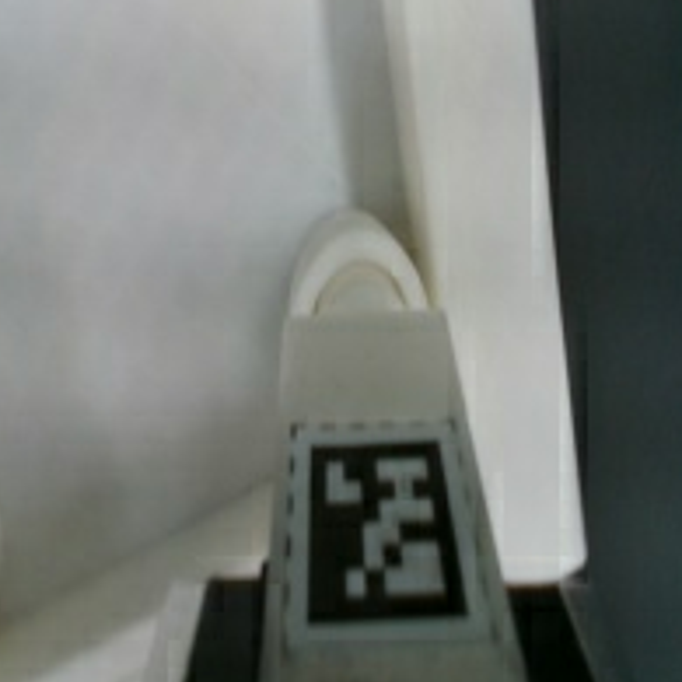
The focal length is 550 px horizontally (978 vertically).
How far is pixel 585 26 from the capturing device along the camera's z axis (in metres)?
0.147

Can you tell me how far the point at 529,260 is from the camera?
124 mm

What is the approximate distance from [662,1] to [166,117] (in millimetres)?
132

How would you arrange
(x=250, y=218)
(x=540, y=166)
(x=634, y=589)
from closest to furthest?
(x=540, y=166) < (x=250, y=218) < (x=634, y=589)

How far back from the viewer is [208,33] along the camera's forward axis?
0.450 feet

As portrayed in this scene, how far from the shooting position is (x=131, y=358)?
0.146m

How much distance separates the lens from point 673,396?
0.537ft

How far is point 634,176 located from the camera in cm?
15.4

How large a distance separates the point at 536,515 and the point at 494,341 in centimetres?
2.7

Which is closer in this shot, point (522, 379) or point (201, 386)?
point (522, 379)

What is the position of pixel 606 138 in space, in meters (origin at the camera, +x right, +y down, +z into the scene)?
(0.073, -0.031, 0.152)

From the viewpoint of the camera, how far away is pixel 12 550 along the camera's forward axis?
15.1 centimetres

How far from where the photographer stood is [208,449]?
0.495 feet

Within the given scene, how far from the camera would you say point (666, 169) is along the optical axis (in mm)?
154

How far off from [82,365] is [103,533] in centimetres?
2.7

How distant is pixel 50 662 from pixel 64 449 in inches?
1.24

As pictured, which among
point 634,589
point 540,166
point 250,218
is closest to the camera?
point 540,166

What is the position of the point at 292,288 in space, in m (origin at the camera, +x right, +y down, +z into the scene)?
(-0.013, -0.008, 0.146)

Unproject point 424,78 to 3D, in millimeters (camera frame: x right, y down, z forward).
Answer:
(18, -32, 118)

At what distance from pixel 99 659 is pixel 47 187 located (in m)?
0.066

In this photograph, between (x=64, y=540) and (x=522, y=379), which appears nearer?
(x=522, y=379)

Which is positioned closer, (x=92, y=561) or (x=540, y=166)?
(x=540, y=166)
